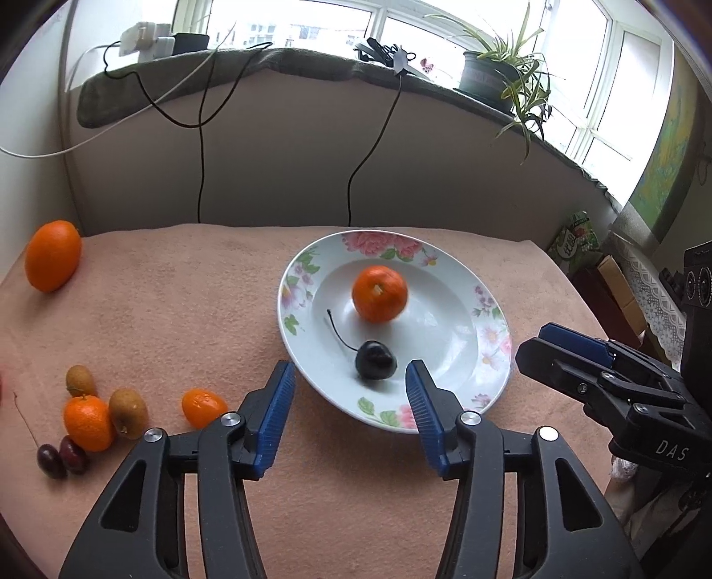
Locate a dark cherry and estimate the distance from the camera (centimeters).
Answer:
(375, 360), 16.0 centimeters

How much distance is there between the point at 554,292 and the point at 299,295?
0.352m

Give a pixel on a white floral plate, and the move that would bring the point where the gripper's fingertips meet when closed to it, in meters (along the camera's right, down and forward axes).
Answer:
(485,383), offset (0.091, 0.024, 0.032)

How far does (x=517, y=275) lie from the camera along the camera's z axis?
1.035 ft

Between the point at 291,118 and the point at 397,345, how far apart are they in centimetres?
31.6

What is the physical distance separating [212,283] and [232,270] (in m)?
0.022

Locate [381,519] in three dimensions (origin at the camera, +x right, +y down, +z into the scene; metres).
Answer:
(0.017, 0.121, 0.112)

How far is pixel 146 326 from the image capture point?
160mm

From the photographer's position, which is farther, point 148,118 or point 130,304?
point 148,118

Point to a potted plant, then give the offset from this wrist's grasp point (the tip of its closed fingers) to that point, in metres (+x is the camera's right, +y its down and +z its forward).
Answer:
(490, 79), offset (0.269, -0.452, 0.220)

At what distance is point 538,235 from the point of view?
63.2cm

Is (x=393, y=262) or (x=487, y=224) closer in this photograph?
(x=393, y=262)

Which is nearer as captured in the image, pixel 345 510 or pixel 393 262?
pixel 345 510

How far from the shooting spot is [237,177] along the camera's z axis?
342mm

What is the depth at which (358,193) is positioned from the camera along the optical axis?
417mm

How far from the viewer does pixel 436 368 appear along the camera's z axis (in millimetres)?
189

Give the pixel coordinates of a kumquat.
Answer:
(204, 407)

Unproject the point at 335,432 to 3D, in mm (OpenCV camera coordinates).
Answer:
(-9, 80, 148)

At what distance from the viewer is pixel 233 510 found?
0.042m

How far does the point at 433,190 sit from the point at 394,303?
1.140ft

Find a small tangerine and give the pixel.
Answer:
(88, 422)

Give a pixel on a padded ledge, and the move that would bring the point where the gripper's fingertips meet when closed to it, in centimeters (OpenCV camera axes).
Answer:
(311, 62), offset (-5.0, -33.8, 12.5)

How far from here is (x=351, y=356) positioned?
0.596ft
